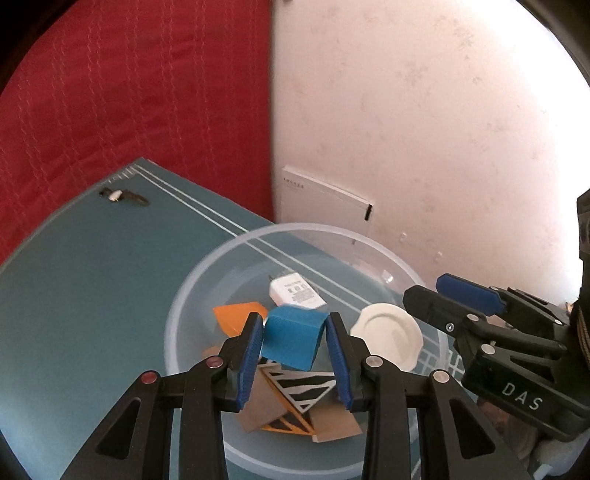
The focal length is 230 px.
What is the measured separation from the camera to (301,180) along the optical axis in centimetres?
89.2

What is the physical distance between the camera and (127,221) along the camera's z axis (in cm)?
27.4

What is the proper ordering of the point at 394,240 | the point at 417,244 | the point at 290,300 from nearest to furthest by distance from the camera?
the point at 290,300
the point at 417,244
the point at 394,240

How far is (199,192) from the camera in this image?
1.068 ft

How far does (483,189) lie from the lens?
463mm

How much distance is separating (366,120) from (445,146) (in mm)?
253

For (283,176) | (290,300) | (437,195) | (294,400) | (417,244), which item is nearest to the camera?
(294,400)

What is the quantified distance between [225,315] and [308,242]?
12.2 cm

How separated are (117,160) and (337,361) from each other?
637 mm

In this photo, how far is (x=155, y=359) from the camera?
15.2 cm

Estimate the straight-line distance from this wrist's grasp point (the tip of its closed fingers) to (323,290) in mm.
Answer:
88

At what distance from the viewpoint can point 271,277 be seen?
0.219 metres

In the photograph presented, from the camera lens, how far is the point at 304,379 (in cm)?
13.3

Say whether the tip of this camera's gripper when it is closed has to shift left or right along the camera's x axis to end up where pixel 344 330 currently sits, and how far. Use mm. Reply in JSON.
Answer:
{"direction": "right", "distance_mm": 22}

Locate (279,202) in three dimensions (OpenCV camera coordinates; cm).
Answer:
(-7.9, -26.7, 104.2)

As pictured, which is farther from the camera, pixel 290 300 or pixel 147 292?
pixel 147 292

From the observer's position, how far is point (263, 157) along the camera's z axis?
32.27 inches

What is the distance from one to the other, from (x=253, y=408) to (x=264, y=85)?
871mm

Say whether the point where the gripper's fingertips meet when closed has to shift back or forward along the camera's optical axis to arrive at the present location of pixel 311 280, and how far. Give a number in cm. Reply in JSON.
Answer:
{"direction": "forward", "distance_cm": 9.1}

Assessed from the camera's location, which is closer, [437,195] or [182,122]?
[182,122]

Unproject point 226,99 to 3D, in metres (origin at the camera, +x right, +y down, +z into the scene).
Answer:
(-0.218, -0.498, 0.557)

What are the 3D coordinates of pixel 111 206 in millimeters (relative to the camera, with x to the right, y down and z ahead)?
(-333, -96, 302)

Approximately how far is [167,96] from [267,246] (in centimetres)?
55.5

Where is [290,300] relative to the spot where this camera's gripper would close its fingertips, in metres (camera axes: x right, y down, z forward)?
(-0.004, -0.003, 0.042)

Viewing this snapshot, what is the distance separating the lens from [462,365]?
158 millimetres

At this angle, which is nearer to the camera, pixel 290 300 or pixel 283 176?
pixel 290 300

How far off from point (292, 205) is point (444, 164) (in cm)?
66.4
